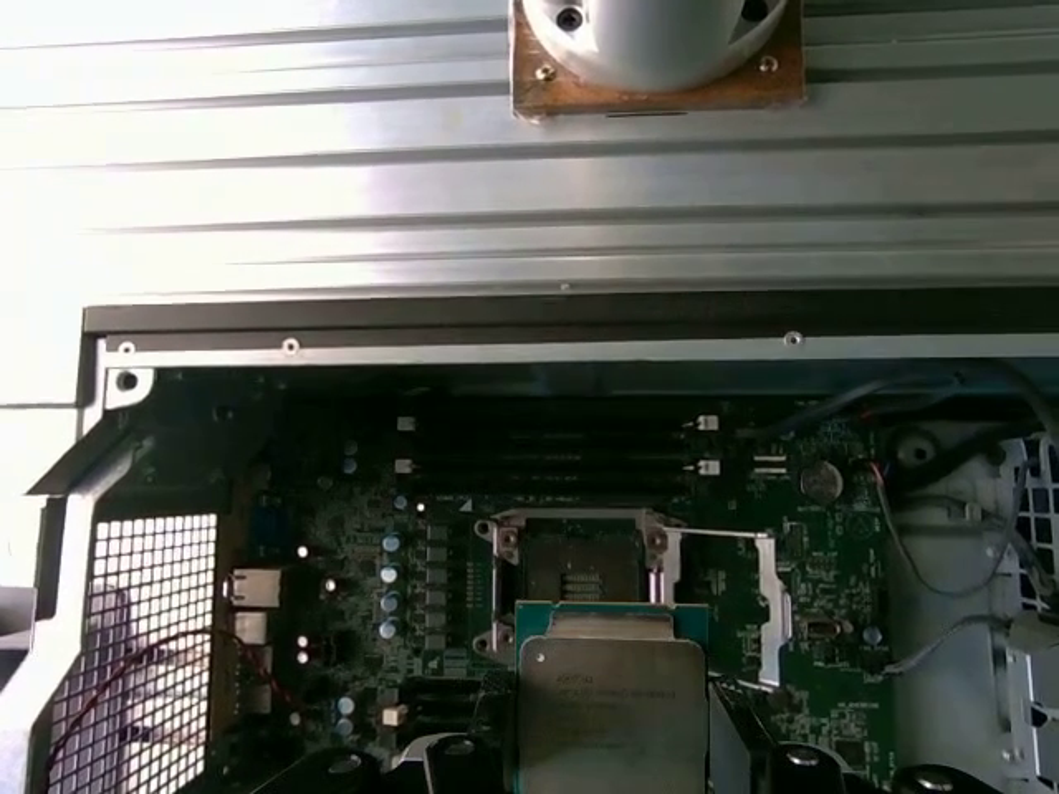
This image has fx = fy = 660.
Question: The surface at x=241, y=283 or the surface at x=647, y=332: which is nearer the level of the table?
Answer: the surface at x=241, y=283

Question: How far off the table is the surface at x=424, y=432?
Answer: 2.2 centimetres

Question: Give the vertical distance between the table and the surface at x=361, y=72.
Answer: 0.0 centimetres

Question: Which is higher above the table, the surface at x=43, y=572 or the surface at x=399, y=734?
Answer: the surface at x=43, y=572

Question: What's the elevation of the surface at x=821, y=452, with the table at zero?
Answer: 1.8 centimetres

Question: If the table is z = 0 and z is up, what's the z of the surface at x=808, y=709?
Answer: 1.6 centimetres

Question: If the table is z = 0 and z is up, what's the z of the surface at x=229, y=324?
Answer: 16.7 centimetres

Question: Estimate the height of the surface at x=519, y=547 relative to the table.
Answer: 2.0 centimetres

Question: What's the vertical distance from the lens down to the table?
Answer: 34.2 centimetres

